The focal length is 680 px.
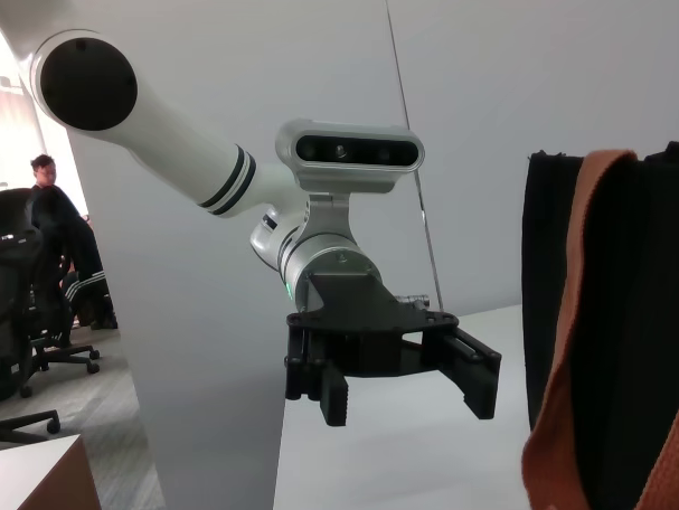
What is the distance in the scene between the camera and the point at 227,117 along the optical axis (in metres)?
0.812

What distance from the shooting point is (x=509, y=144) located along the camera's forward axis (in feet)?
2.727

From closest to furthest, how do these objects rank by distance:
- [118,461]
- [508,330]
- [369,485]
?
1. [369,485]
2. [508,330]
3. [118,461]

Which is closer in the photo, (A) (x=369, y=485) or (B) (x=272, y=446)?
(A) (x=369, y=485)

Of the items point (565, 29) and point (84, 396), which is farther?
point (84, 396)

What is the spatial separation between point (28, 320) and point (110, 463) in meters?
0.808

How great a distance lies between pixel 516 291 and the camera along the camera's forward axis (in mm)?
854

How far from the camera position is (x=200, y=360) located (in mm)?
847

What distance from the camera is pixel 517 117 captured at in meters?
0.827

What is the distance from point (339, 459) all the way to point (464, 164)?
0.451 m

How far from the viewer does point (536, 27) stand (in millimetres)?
814

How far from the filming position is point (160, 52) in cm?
79.9

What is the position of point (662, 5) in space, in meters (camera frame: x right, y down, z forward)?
(0.386, -0.299, 0.816)

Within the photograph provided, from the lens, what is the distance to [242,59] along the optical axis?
0.803 metres

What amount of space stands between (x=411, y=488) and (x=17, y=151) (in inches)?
177.08

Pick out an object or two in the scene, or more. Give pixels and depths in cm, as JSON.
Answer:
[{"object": "seated person", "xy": [45, 210], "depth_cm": 335.1}]

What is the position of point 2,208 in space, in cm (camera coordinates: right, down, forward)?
(-134.5, -18.6, 274.2)

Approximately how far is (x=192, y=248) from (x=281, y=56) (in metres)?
0.254
